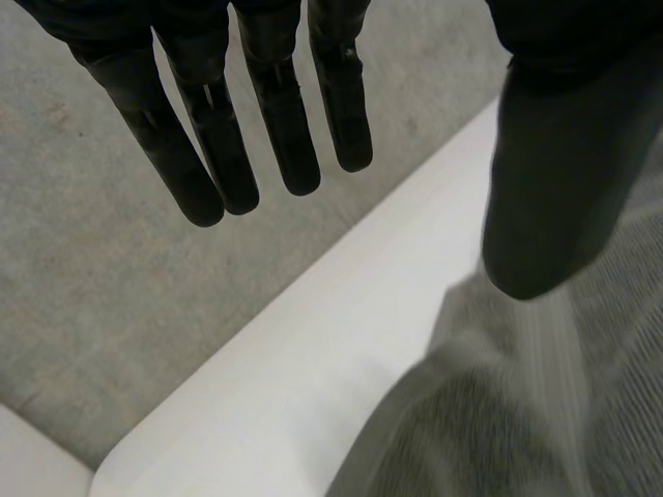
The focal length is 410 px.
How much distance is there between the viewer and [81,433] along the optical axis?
0.601 metres

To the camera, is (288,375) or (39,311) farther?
(39,311)

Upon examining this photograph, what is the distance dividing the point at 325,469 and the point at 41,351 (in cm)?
49.0

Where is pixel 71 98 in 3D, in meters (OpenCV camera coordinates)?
(-0.365, -0.215, 0.565)

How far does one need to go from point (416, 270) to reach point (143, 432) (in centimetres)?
45.9

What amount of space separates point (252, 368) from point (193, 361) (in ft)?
0.569

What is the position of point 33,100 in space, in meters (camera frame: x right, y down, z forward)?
(-0.407, -0.206, 0.549)

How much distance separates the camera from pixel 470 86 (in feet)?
2.672

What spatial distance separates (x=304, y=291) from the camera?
639 millimetres

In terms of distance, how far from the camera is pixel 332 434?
0.337 m

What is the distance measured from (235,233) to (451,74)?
52.1 cm

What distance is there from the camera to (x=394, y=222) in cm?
63.5

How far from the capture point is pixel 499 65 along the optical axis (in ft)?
2.751

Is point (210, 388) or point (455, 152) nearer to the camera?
point (210, 388)

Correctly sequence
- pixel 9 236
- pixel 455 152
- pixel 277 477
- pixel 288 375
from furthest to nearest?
pixel 455 152 → pixel 9 236 → pixel 288 375 → pixel 277 477

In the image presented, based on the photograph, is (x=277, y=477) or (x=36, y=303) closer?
(x=277, y=477)

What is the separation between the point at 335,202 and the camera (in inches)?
28.64

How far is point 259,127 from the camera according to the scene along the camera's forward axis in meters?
0.665

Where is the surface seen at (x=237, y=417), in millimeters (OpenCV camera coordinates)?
(-106, 186, 453)

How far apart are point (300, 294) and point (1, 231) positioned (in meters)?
0.421

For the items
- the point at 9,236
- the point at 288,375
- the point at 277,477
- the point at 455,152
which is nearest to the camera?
the point at 277,477

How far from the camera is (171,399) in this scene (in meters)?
0.625

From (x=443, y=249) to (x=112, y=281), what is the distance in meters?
0.478
